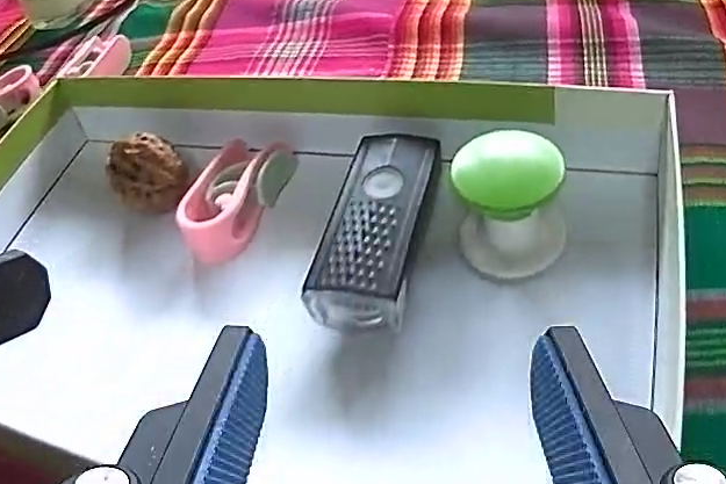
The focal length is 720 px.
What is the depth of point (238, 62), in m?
0.323
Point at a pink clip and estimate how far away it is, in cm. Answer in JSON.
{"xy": [220, 212], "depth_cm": 23.2}
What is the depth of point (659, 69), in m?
0.273
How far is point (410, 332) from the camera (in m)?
0.201
